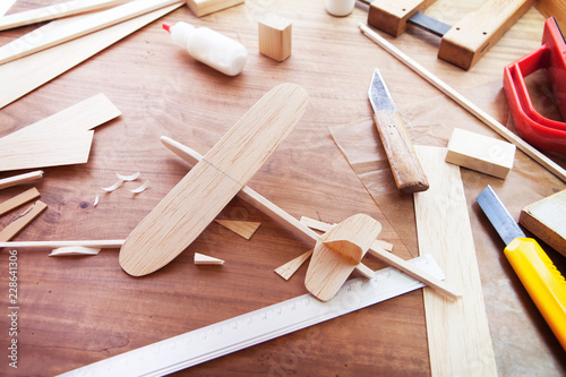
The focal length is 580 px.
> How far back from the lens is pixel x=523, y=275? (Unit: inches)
18.7
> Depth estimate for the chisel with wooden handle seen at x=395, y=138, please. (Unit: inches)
21.9
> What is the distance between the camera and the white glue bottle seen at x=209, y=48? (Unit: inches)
24.8
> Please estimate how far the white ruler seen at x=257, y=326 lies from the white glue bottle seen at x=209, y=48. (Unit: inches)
12.5
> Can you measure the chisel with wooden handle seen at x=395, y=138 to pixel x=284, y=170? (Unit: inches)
4.4
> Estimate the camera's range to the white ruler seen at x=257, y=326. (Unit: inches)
18.1
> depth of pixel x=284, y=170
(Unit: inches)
22.0
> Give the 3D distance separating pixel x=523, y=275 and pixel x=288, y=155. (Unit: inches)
9.4
